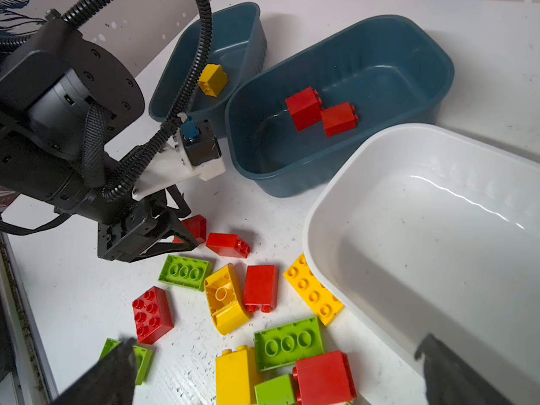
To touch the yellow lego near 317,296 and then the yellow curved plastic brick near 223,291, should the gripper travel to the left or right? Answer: left
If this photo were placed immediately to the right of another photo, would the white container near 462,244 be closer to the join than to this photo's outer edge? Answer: no
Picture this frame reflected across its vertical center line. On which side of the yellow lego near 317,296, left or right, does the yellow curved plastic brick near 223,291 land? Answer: right
